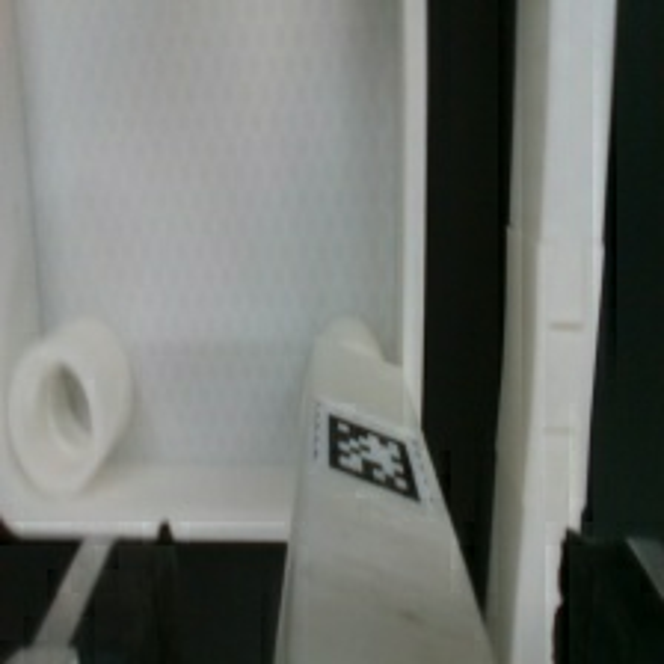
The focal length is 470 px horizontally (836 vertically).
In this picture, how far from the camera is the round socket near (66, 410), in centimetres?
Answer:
Looks like 18.7 cm.
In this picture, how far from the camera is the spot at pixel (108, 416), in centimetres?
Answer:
Looks like 16.8 cm.
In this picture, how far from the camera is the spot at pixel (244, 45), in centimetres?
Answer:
Looks like 17.4 cm.
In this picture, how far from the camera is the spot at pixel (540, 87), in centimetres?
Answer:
Looks like 15.4 cm.
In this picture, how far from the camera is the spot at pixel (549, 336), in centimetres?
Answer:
Looks like 15.8 cm.
